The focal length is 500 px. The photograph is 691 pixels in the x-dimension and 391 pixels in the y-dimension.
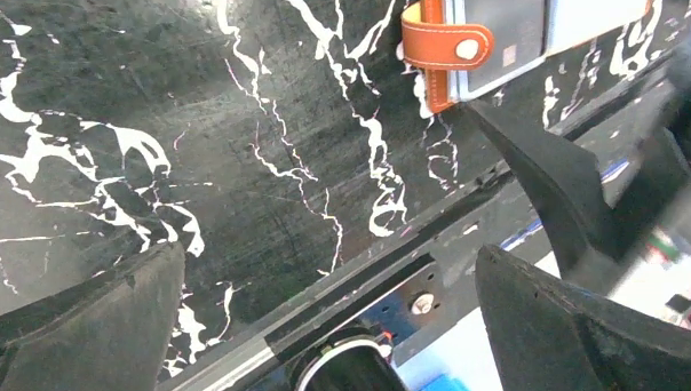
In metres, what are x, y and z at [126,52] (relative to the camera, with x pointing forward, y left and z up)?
(0.174, 0.078, 0.051)

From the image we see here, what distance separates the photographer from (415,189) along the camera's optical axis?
302 mm

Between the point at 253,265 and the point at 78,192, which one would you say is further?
the point at 253,265

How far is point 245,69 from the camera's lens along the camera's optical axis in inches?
7.95

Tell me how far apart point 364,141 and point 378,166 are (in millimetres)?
22

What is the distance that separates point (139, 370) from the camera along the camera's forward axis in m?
0.116

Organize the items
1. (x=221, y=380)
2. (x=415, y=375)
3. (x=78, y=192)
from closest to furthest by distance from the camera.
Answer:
(x=78, y=192) < (x=221, y=380) < (x=415, y=375)

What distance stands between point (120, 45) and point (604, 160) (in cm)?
38.9

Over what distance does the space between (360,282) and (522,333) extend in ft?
0.701

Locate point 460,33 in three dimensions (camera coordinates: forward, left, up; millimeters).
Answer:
(211, -49, 69)

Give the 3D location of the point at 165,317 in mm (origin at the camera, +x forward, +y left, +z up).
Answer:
(135, 50, -34)

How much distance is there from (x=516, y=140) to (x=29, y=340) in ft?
0.716

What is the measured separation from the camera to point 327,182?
26.1 cm

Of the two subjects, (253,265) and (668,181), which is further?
(253,265)

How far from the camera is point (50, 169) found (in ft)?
0.596

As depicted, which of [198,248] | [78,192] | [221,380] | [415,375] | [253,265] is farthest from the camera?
[415,375]

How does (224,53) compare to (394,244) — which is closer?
(224,53)

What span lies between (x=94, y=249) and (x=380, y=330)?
0.723 feet

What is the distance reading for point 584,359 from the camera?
0.284 feet

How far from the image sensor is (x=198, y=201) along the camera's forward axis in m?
0.224

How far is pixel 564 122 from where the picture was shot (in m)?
0.351

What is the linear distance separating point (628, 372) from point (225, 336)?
0.244 m

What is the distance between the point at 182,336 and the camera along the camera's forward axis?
26.5cm
